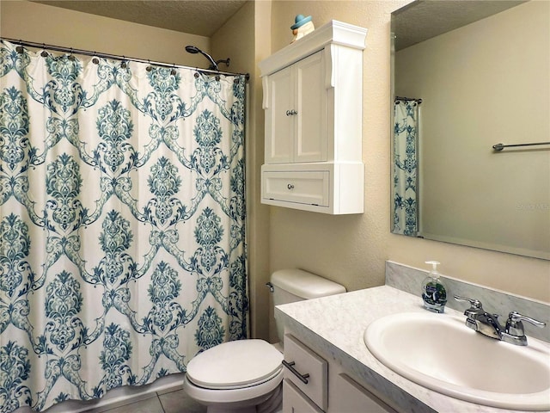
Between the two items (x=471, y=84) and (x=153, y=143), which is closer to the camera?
(x=471, y=84)

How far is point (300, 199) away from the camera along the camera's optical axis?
65.4 inches

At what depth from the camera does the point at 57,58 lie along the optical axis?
1773 millimetres

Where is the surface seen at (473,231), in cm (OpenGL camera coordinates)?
(63, -8, -115)

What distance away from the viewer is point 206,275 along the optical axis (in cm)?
215

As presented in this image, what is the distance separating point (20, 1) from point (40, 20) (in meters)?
0.14

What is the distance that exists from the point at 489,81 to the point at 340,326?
857 millimetres

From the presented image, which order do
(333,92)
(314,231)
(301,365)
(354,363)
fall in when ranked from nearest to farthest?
(354,363) < (301,365) < (333,92) < (314,231)

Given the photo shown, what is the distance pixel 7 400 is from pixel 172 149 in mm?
1450

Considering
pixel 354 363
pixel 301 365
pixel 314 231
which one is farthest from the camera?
pixel 314 231

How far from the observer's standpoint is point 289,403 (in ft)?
3.81

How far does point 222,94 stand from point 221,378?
4.99ft

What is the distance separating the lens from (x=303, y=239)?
6.49 feet

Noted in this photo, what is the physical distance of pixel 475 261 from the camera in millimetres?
1146

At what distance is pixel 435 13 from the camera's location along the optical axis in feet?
4.14

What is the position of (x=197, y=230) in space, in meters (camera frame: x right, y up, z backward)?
(-0.45, -0.14, -2.10)

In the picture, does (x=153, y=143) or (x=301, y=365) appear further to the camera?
(x=153, y=143)

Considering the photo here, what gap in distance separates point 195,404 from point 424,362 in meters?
1.44

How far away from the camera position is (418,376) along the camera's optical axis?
747 mm

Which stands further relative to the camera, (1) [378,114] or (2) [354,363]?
(1) [378,114]

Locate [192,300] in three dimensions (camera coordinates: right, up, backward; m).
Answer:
(-0.48, -0.55, -2.11)

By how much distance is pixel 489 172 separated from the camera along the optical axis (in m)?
1.10

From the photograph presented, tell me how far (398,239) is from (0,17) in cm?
267
